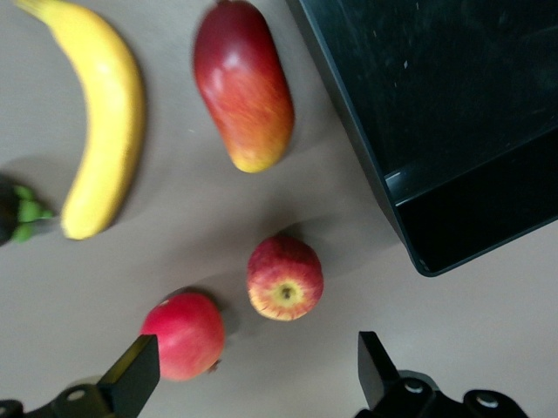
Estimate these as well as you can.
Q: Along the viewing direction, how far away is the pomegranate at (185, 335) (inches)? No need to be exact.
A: Depth: 12 in.
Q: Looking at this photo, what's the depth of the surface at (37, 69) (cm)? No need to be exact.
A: It's about 26 cm away.
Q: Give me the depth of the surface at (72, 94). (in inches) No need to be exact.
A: Around 11 in.
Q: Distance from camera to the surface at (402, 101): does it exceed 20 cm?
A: yep
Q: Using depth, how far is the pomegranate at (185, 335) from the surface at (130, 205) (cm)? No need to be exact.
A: 13 cm or so.
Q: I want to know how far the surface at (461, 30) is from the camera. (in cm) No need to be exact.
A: Estimated at 27 cm.
